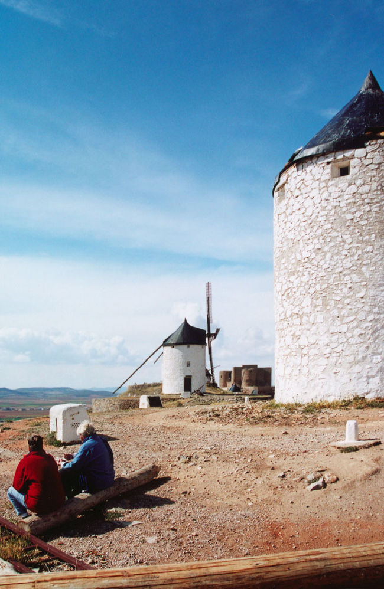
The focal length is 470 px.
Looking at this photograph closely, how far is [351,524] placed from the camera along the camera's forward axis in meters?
5.50

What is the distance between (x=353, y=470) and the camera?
6852 mm

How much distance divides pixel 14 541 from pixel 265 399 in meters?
21.1

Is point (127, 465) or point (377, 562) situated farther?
point (127, 465)

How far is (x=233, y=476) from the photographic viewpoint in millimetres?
7480

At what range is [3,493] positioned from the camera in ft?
24.8

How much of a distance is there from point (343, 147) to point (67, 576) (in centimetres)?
1280

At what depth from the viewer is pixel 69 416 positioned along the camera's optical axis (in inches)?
458

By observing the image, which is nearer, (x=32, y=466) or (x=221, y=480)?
(x=32, y=466)

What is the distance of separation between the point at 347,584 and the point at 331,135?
42.0 ft

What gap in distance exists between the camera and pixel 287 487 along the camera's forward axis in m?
6.73

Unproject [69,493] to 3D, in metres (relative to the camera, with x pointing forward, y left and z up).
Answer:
(6.64, 1.75, -2.84)

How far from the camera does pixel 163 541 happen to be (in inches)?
211

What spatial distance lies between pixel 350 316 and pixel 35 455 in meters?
9.44

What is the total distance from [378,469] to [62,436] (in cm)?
759

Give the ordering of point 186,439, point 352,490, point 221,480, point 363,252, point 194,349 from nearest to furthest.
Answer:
point 352,490, point 221,480, point 186,439, point 363,252, point 194,349

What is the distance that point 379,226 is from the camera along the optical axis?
1271 cm

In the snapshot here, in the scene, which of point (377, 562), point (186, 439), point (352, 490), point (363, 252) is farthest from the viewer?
point (363, 252)

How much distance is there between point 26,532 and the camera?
17.9ft

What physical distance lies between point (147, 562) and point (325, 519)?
2269mm

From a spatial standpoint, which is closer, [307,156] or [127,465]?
[127,465]

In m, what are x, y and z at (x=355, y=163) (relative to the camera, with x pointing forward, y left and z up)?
(13.16, -4.63, 3.72)

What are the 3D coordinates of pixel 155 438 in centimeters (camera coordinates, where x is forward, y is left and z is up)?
(1141, 89, -354)
